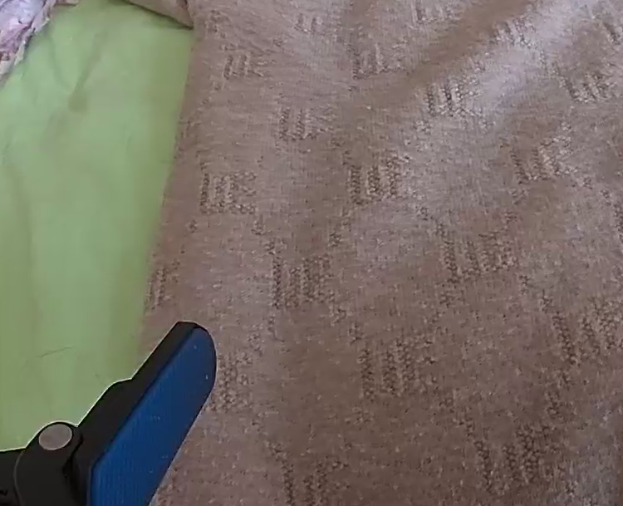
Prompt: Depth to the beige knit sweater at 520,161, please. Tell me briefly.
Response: Depth: 18.2 centimetres.

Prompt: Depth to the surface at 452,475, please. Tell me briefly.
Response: Depth: 14.6 centimetres.

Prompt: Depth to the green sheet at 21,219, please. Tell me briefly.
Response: Depth: 28.8 centimetres.

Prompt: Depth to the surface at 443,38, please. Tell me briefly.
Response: Depth: 22.4 centimetres.

